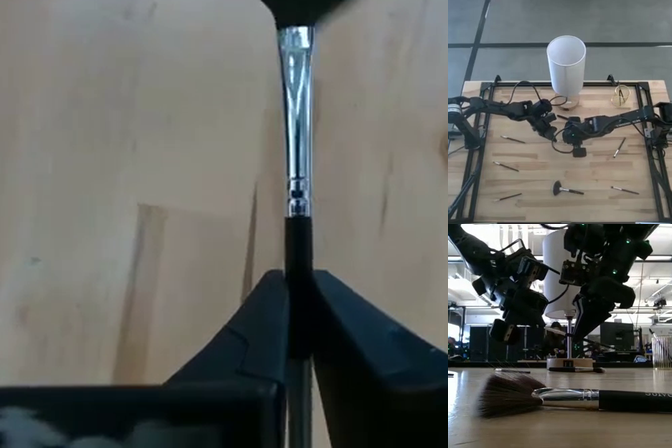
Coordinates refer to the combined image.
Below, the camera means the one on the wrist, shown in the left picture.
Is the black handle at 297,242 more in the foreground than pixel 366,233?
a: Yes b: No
a
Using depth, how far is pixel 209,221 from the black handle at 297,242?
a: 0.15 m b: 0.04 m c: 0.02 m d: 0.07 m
d
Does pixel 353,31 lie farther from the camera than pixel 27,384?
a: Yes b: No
a
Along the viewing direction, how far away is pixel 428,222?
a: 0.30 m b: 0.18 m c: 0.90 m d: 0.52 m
b
